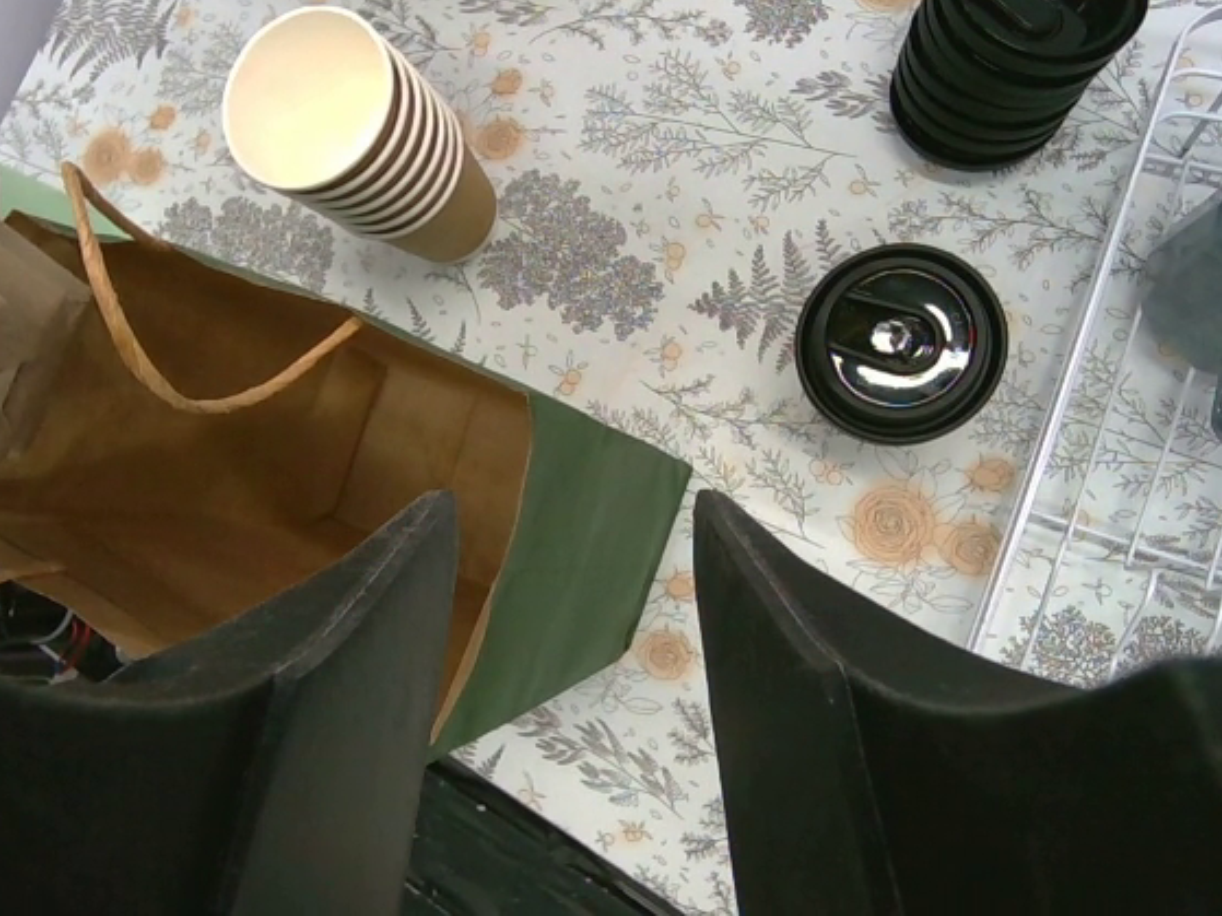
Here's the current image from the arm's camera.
I'm wondering whether the lid at x=901, y=326 is less wide than 0.07 metres. (Y/N)
N
For this image, determine the depth of the lid at x=901, y=326. Use meters.
0.365 metres
